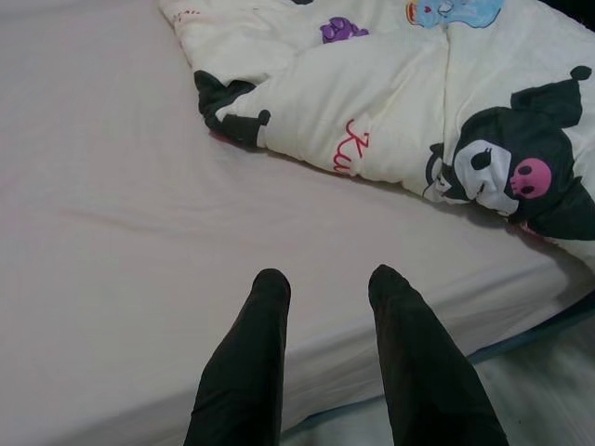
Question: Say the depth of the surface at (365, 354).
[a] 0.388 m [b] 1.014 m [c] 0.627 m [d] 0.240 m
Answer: [a]

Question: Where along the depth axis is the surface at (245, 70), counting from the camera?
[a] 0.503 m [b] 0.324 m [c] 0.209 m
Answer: [a]

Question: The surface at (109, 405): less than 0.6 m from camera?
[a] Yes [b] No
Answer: [a]

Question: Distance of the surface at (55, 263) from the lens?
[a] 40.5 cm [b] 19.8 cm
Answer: [a]

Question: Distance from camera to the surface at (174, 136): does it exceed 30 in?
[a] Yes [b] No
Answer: [b]

